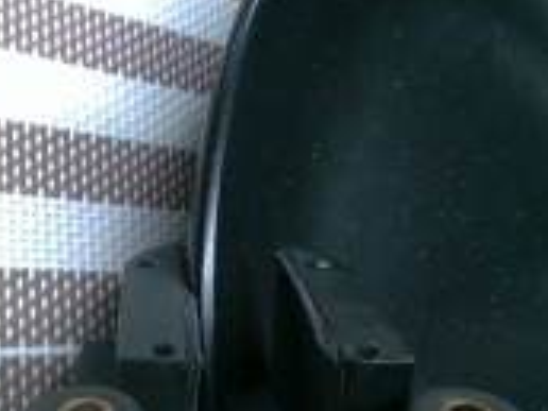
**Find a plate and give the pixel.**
[482, 173]

